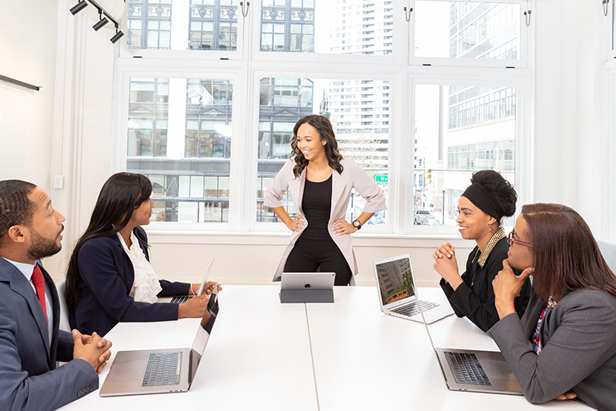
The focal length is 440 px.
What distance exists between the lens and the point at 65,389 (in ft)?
3.61

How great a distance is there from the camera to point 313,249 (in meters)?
2.70

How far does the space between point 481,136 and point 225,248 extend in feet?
8.10

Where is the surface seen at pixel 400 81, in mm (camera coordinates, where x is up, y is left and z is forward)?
(1084, -814, 3891)

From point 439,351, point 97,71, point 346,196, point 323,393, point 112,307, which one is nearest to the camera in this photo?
point 323,393

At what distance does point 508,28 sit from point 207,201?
3.09 metres

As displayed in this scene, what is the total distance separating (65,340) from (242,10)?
3.16 m

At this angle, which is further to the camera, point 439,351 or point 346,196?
point 346,196

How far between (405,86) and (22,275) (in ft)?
11.1

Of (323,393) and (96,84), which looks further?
(96,84)

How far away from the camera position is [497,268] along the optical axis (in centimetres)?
177

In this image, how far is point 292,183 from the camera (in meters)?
2.85

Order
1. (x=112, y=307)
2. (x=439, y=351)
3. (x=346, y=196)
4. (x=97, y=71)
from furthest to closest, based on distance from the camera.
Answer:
(x=97, y=71) > (x=346, y=196) > (x=112, y=307) > (x=439, y=351)

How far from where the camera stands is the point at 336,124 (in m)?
3.90

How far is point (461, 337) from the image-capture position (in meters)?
1.65

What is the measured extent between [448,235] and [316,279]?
2.19m

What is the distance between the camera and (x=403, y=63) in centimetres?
389

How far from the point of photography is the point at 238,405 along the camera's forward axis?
1119mm

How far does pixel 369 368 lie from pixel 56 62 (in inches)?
140

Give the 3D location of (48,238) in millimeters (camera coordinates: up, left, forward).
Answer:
(-89, 710, 1213)

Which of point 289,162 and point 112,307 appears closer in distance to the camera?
point 112,307

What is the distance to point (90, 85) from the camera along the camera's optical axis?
145 inches

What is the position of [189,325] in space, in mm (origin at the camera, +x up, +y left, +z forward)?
(-464, 458, 1709)
